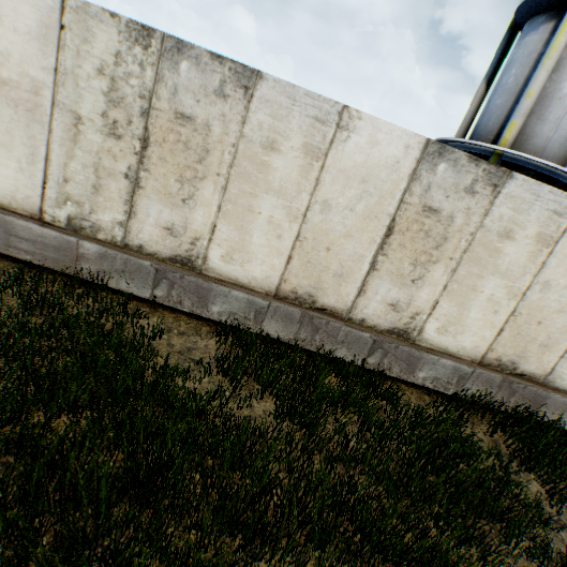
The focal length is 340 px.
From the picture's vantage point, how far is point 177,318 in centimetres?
559

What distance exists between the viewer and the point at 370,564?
3147 mm

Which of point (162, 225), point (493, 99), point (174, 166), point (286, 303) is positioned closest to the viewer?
point (174, 166)

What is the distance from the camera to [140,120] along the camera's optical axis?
4562mm

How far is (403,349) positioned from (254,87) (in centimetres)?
459

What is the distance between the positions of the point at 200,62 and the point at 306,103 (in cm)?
143

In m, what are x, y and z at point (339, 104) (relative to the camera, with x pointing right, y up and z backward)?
(0.74, 2.37, -4.46)

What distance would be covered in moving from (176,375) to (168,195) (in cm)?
252

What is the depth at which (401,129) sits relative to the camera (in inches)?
179

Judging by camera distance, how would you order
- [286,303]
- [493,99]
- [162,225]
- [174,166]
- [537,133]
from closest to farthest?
[174,166] → [162,225] → [286,303] → [537,133] → [493,99]

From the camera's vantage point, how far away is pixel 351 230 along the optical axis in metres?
5.08

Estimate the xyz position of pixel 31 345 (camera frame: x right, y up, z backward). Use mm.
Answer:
(-2772, -675, -3801)

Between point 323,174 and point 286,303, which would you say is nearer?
point 323,174

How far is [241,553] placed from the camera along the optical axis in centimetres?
286

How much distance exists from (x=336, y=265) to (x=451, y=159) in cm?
217

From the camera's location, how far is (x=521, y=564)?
369 centimetres

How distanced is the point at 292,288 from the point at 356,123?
8.35ft

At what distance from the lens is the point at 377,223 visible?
5033 millimetres

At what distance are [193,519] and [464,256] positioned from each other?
4.81 m

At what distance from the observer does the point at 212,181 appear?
4.84 m

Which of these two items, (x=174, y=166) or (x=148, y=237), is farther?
(x=148, y=237)

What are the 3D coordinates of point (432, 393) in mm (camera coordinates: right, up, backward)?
(2690, -1978, -6247)
